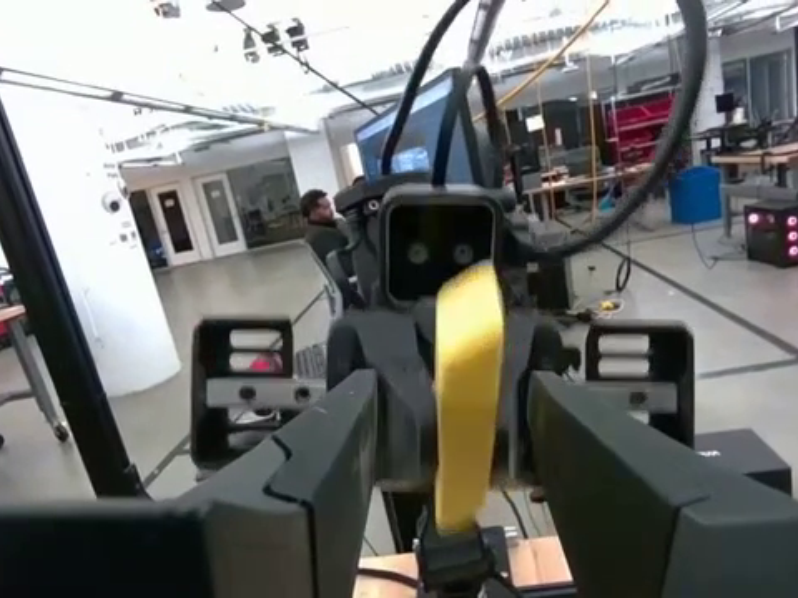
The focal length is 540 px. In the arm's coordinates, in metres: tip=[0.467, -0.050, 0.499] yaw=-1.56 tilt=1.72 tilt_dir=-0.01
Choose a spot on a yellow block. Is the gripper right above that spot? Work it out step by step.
Yellow block: at (471, 321)
Where the gripper would land: (454, 393)
Offset right in the picture ≈ 0.006 m
Offset up in the picture ≈ 0.005 m
Picture right, in the arm's axes = (cos(yaw), sin(yaw)) = (cos(-1.56), sin(-1.56)) = (0.011, -1.000)
Picture up, in the arm's axes = (-sin(yaw), cos(yaw)) = (1.000, 0.011)
Move = offset right × picture right + offset up × picture up = 0.006 × (0.011, -1.000) + 0.005 × (1.000, 0.011) = (0.005, -0.006) m
Goal = tip + move = (0.467, -0.050) + (0.005, -0.006) = (0.472, -0.056) m
Distance to move = √(0.005² + (-0.006)²) = 0.008 m
Lined up (within 0.02 m)? 0.008 < 0.02, so yes
